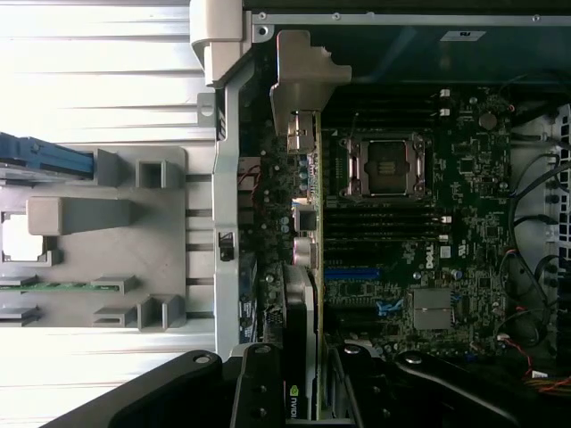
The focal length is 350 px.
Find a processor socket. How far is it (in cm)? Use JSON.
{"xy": [385, 160], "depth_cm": 38.4}
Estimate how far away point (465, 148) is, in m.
0.389
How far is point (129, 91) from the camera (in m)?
0.397
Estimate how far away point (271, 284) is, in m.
0.388
